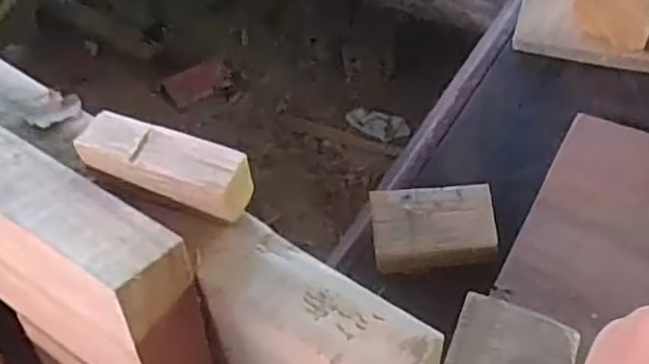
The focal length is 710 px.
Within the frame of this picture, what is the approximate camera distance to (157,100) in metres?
1.413

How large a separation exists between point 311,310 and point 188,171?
7.8 centimetres

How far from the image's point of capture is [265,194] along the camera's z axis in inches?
51.76

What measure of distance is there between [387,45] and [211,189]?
1141mm

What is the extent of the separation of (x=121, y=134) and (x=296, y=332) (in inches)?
4.53

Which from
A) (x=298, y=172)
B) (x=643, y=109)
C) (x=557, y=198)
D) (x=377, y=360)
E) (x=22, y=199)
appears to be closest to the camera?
(x=377, y=360)

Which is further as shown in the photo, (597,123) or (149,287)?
(597,123)

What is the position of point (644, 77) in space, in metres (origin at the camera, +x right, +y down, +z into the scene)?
(0.217, -0.072, 0.459)

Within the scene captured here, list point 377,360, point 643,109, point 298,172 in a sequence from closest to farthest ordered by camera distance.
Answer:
point 377,360 → point 643,109 → point 298,172

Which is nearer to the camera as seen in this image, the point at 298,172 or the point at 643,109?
the point at 643,109

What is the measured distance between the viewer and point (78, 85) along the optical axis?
4.666 ft

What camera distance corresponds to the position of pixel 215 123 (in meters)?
1.386

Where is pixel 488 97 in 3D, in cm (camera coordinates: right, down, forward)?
(11.2, -5.8, 47.4)

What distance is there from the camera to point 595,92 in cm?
46.2

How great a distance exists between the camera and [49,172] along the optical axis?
32.1cm

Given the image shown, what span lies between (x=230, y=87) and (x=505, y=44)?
0.986 meters

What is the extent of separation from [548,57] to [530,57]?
1.2 cm

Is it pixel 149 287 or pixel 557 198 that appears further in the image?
pixel 557 198

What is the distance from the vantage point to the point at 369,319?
28.7cm

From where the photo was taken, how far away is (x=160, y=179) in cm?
31.1

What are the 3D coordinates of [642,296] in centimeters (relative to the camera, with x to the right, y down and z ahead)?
(17.0, 6.1, 35.6)

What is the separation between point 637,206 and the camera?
1.263 ft

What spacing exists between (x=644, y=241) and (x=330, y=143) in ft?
3.233
